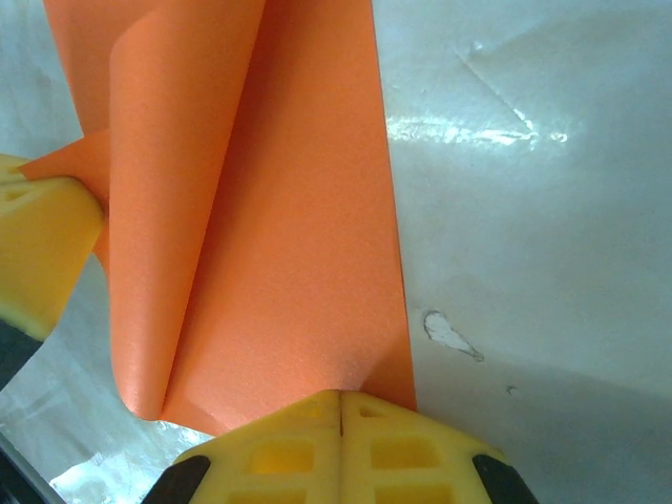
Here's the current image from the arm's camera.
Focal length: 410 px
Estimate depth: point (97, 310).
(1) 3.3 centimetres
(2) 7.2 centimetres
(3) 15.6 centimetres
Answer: (3)
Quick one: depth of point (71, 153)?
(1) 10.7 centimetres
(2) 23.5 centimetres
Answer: (1)
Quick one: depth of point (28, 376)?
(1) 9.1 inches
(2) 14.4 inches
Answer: (1)
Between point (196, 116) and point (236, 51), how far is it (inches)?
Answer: 0.5 inches
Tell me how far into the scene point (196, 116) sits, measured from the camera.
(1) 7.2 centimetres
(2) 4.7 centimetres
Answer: (1)
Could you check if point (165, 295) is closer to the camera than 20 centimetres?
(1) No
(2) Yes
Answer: (2)
